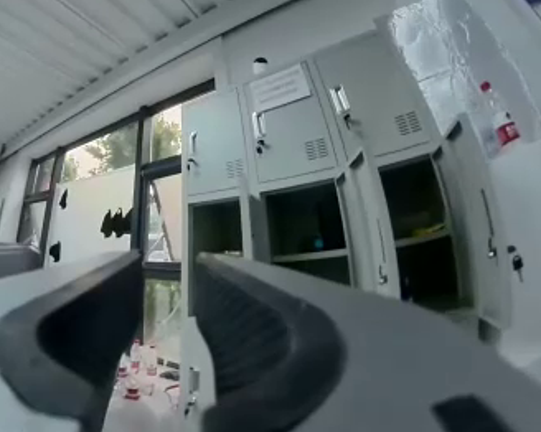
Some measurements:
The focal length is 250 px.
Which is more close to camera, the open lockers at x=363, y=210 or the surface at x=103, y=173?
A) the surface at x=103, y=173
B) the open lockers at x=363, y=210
B
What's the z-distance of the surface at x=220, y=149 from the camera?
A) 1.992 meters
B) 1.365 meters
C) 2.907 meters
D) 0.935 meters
D
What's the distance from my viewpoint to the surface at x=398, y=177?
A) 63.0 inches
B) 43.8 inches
B
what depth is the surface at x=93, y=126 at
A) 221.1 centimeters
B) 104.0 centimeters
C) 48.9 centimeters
A
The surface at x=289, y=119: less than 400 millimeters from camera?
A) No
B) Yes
A
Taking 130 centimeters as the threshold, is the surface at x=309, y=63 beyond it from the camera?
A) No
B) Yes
A
